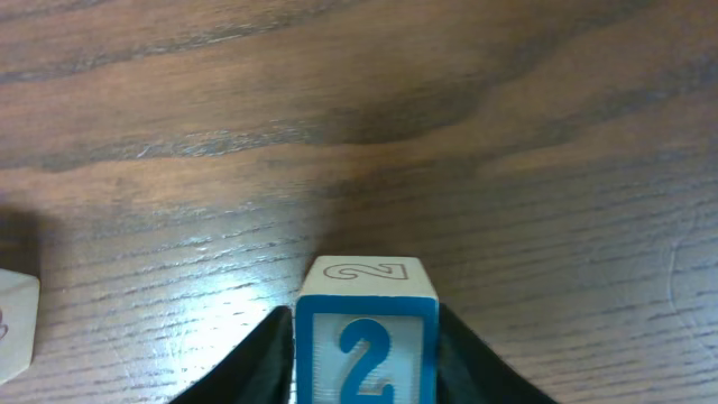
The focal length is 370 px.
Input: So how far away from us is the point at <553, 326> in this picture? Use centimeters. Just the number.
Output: 10.5
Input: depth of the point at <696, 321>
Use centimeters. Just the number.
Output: 10.3
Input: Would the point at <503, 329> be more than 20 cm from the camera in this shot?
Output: No.
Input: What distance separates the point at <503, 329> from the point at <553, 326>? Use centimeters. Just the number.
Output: 1.5
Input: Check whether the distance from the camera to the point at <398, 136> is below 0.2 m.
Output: Yes.
